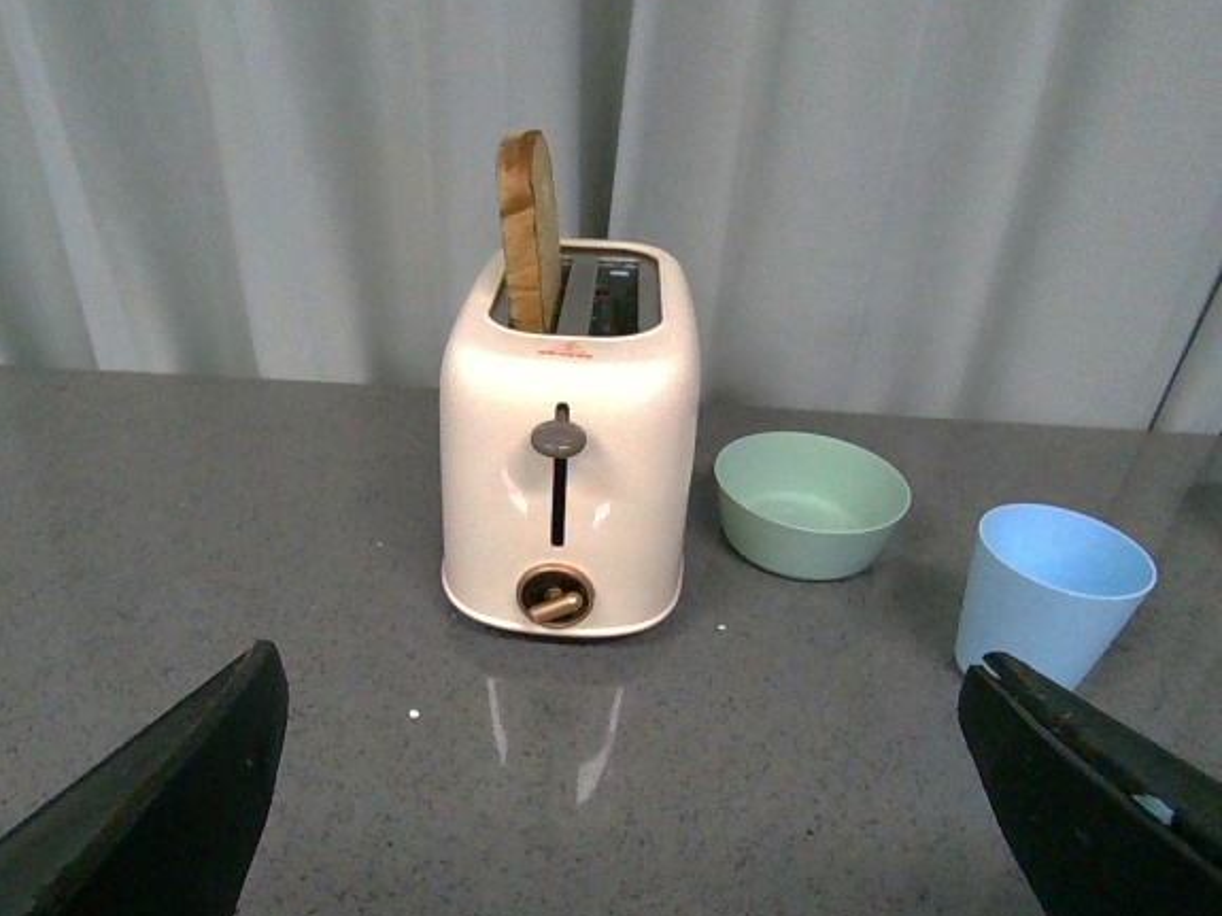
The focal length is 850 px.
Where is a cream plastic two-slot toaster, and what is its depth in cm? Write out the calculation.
Pixel: (568, 428)
Endpoints: (440, 438), (693, 438)
Apparent span = 693 − 440 = 253 px
Real span ≈ 12.0 cm
Depth = focal length × real span / apparent span = 850 × 12.0 / 253 = 40.3 cm
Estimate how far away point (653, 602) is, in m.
0.439
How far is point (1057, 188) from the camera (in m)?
0.613
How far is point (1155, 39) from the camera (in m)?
0.554
